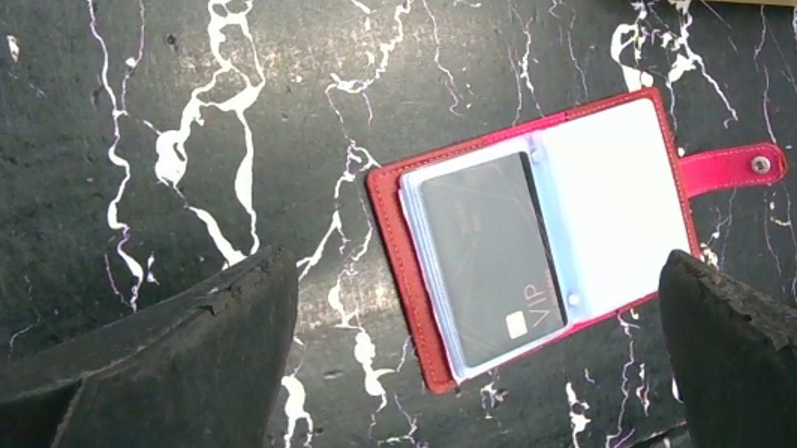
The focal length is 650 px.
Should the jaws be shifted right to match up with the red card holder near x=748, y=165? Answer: yep
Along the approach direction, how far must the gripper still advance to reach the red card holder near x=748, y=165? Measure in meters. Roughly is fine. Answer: The red card holder near x=748, y=165: 0.14 m.
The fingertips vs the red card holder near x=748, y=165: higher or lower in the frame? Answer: The fingertips are lower in the frame.
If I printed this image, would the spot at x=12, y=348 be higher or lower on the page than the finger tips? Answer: In the image, the spot at x=12, y=348 appears lower than the finger tips.
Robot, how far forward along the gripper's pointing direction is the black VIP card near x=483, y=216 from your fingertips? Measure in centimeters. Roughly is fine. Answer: 9 cm along the approach axis.
